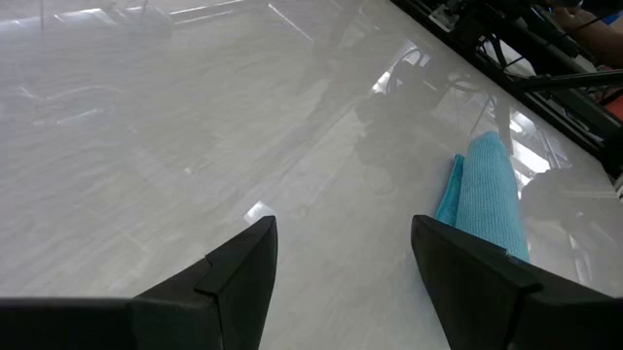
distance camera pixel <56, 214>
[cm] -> 14.3
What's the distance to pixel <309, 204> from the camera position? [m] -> 0.221
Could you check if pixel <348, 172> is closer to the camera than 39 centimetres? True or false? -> True
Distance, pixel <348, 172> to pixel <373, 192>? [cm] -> 2.6
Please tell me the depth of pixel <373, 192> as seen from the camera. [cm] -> 26.4
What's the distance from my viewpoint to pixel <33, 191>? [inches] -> 5.7
